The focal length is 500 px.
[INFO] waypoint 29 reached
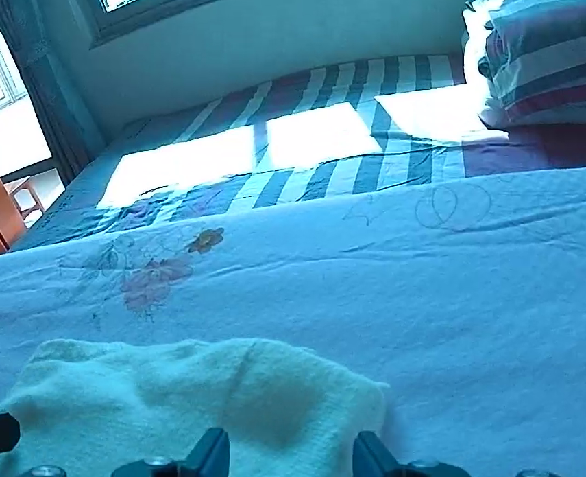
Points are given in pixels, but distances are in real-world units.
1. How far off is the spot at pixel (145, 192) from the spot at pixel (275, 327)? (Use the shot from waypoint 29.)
1.12 m
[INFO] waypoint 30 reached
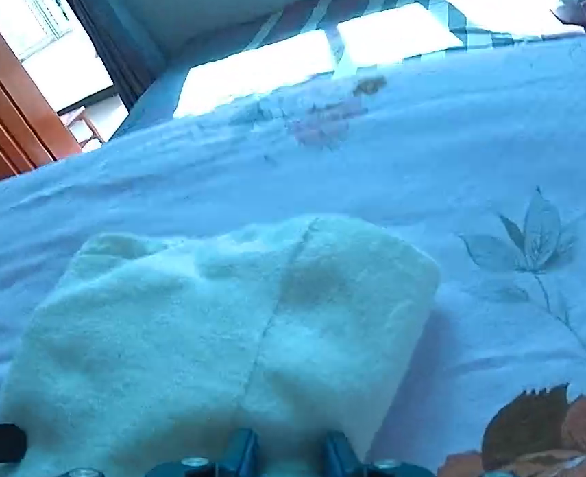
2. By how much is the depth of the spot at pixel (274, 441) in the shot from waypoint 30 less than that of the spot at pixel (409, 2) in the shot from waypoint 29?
1.45 m
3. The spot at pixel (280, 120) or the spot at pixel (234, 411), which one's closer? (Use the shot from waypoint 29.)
the spot at pixel (234, 411)
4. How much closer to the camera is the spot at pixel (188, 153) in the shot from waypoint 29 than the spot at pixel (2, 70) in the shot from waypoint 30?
0.96 m
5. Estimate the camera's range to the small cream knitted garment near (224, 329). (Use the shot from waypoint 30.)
0.18 m
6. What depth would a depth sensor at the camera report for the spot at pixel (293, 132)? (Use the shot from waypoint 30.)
0.37 m
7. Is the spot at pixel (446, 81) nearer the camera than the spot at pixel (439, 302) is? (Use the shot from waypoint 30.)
no
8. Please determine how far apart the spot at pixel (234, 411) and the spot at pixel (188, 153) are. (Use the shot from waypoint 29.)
1.32 m
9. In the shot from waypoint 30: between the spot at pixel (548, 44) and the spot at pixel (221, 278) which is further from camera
the spot at pixel (548, 44)
